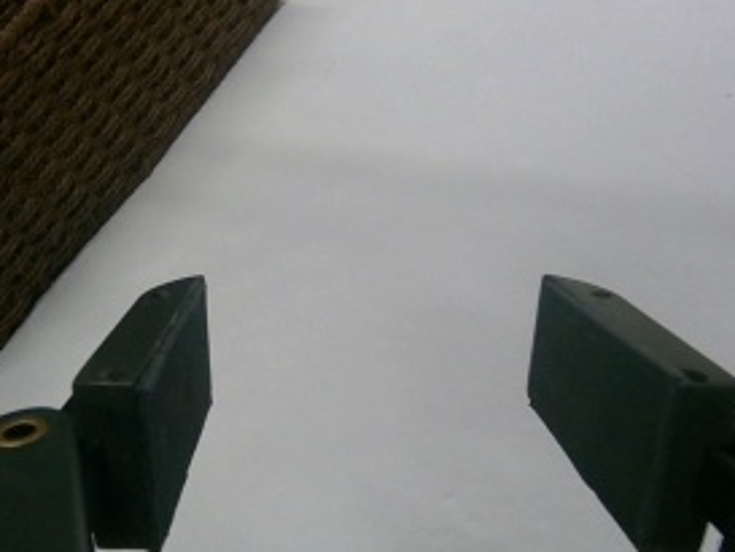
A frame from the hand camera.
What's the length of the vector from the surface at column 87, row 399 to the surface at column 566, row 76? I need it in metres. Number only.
0.288

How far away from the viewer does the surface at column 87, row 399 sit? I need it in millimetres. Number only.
67

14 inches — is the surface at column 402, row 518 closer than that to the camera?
yes

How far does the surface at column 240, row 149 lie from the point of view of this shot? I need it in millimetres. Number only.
367

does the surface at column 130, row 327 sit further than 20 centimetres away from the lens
no

